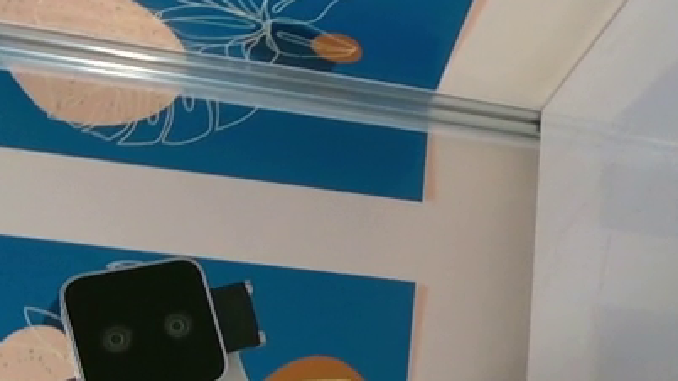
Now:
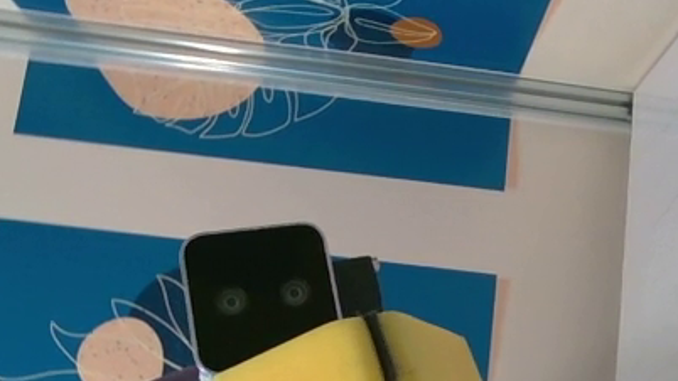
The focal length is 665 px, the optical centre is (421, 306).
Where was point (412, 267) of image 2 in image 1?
[333, 274]
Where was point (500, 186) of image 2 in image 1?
[418, 197]
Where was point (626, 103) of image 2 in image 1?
[535, 121]
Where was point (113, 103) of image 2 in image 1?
[26, 107]
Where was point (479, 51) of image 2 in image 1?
[397, 68]
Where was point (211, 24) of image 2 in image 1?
[130, 31]
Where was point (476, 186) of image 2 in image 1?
[395, 196]
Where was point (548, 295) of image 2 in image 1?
[464, 302]
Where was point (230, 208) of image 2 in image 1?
[149, 215]
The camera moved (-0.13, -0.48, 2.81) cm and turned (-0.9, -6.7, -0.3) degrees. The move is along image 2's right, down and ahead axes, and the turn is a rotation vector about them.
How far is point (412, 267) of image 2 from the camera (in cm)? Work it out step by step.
In image 1: (333, 274)
Lens distortion: small
With the camera's turn undone = (333, 274) rotated by (0.9, 6.7, 0.3) degrees = (411, 264)
Disparity in y = 264 - 267 = -3 px, too small to triangulate
Depth ≈ 81.4 cm
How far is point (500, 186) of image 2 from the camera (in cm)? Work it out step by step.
In image 1: (418, 197)
Lens distortion: small
With the camera's turn undone = (418, 197) rotated by (0.9, 6.7, 0.3) degrees = (497, 186)
Disparity in x = 497 - 500 = -3 px, too small to triangulate
Depth ≈ 83.5 cm
